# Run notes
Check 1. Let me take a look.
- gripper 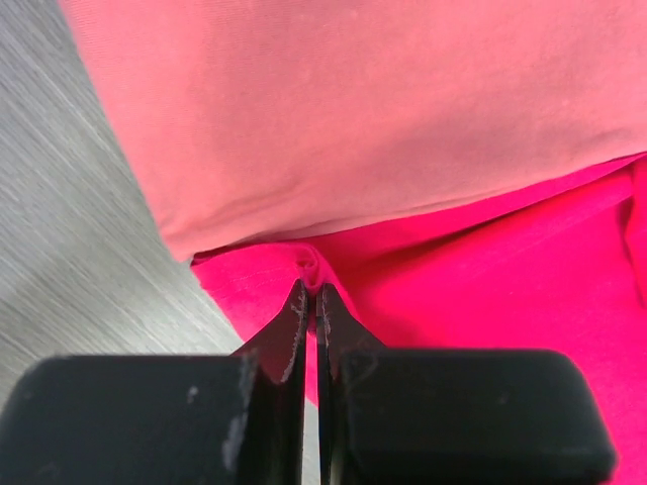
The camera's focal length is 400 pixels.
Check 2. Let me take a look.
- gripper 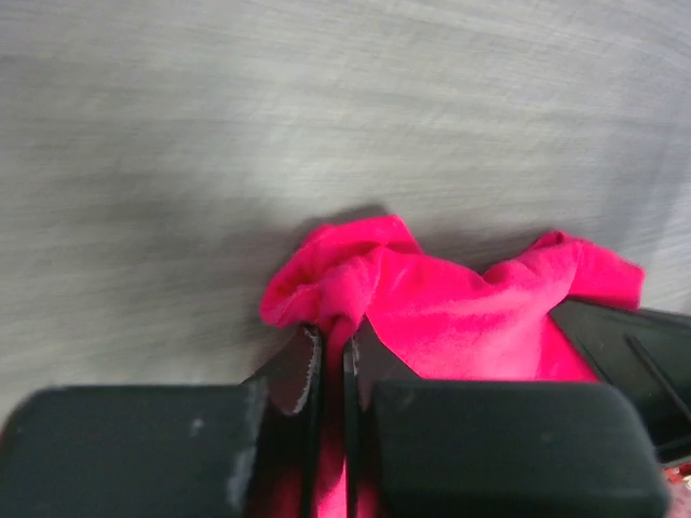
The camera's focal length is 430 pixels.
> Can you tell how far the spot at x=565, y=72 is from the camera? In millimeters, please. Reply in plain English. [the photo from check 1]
It's roughly 138 mm from the lens.
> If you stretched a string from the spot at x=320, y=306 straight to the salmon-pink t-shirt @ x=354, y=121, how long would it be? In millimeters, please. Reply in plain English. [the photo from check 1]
Approximately 69 mm.
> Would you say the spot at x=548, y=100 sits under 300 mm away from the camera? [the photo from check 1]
yep
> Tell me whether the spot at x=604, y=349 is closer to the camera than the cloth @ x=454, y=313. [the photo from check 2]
nope
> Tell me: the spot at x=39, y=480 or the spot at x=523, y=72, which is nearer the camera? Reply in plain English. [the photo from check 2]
I'd say the spot at x=39, y=480.
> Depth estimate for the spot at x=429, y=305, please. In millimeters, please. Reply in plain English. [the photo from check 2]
The depth is 164 mm.
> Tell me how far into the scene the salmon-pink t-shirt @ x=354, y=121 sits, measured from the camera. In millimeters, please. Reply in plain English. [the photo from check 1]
145 mm from the camera.
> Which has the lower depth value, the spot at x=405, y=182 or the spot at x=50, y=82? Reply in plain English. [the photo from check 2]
The spot at x=50, y=82 is in front.
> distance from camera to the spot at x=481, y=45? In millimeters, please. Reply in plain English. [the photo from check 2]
Maybe 152 mm.
